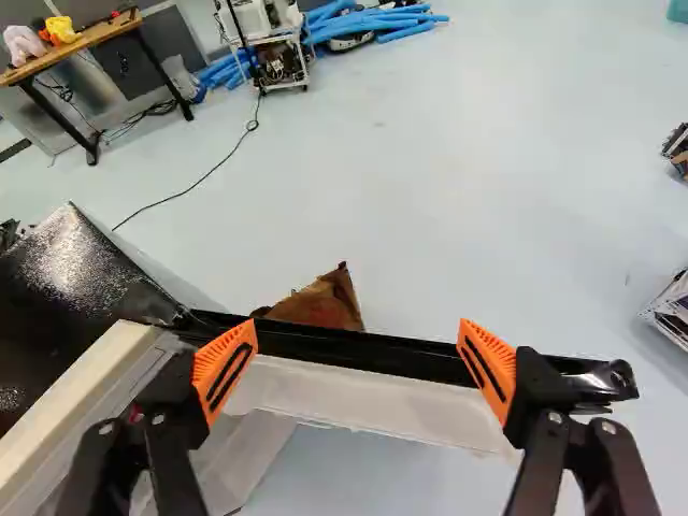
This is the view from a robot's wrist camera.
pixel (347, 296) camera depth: 0.96 m
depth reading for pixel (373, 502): 0.80 m
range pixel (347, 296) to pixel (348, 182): 0.90 m
